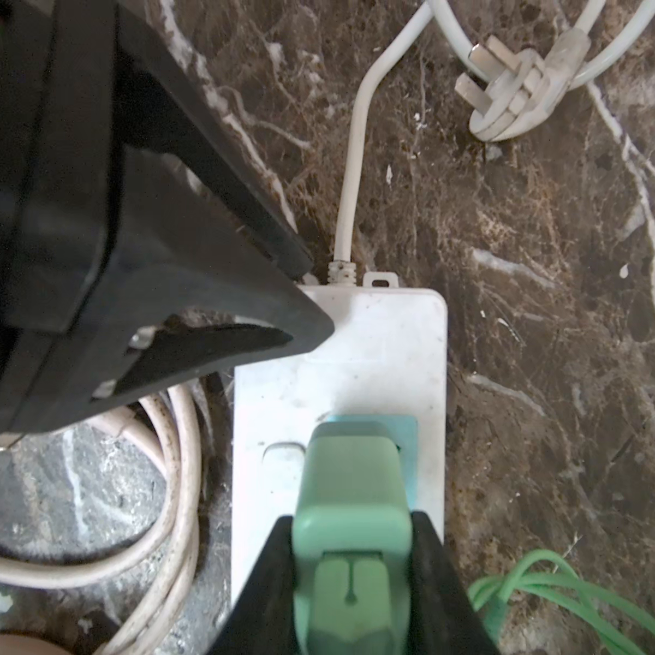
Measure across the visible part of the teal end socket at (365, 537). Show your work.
True size ≈ 2.5 cm
Endpoints: (292, 537), (411, 537)
Size in pixels = 411 - 292 = 119 px
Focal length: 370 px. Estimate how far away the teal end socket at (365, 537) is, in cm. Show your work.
Depth = focal length × true size / size in pixels = 370 × 2.5 / 119 = 7.8 cm
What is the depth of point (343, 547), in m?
0.08
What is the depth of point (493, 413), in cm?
17.0
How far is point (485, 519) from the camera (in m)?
0.17
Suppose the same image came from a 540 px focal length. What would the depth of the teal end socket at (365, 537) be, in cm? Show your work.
Depth = focal length × true size / size in pixels = 540 × 2.5 / 119 = 11.3 cm
